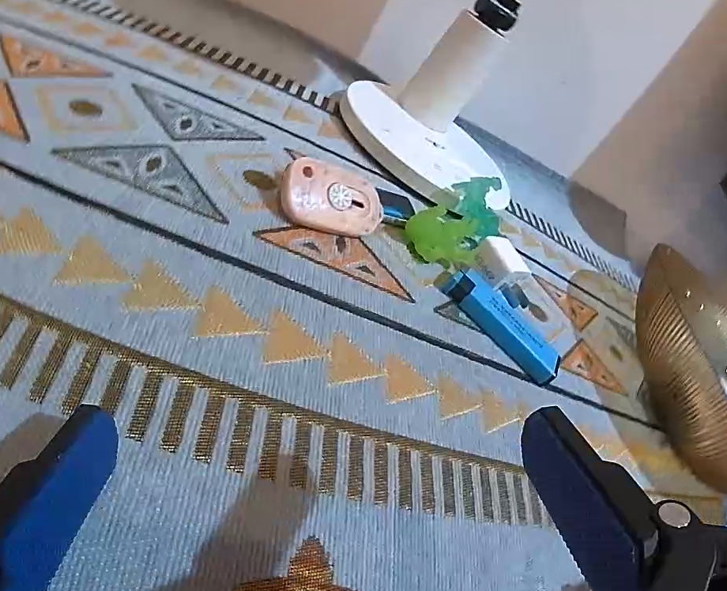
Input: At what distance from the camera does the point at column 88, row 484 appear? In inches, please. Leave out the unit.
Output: 3.5
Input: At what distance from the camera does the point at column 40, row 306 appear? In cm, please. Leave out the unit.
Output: 13.1
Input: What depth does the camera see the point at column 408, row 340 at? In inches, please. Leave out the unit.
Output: 8.7
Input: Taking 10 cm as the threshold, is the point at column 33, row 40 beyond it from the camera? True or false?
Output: true
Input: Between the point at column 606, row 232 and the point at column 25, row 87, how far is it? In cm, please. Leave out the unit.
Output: 56.9
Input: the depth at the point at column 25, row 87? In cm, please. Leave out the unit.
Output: 18.6
